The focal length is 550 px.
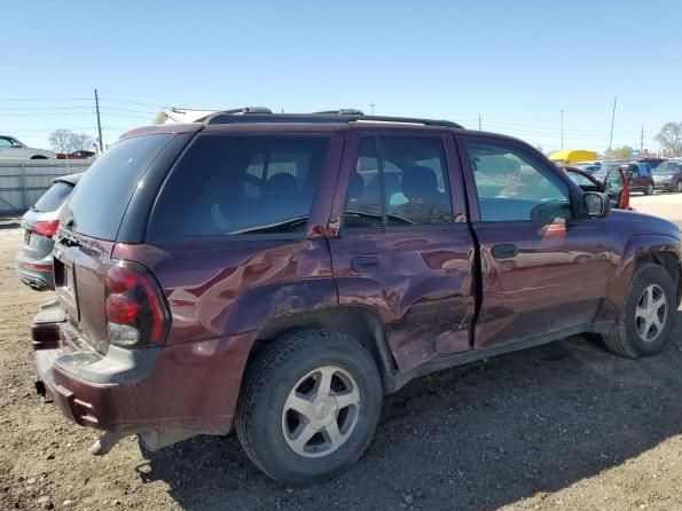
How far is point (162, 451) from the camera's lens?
337cm

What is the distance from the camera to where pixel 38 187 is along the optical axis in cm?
2297

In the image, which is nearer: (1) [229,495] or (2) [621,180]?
(1) [229,495]

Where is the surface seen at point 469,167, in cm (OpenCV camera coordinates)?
(84, -57, 358)

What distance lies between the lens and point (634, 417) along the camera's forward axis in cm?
362

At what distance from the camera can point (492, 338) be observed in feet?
11.8

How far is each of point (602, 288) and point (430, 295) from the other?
1.71 m

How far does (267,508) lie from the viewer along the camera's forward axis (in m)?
2.79

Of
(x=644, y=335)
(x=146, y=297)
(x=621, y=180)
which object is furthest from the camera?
(x=621, y=180)

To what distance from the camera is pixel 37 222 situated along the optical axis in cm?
622

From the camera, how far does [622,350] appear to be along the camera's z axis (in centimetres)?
450

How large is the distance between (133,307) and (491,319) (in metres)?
2.19

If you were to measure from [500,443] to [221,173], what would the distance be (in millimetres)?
2273

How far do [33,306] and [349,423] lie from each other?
5.39m

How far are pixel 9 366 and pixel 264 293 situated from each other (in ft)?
10.8

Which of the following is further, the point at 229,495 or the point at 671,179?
the point at 671,179

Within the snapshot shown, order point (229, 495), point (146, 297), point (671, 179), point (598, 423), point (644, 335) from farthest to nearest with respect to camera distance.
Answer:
point (671, 179) > point (644, 335) > point (598, 423) > point (229, 495) > point (146, 297)

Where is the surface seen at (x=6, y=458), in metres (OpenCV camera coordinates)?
(-1.98, 1.20, 3.29)

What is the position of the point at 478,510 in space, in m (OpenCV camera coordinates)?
(0.69, 1.27, 2.73)

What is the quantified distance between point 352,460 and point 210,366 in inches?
40.2

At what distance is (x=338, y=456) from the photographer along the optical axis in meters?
3.01

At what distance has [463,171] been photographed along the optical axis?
140 inches
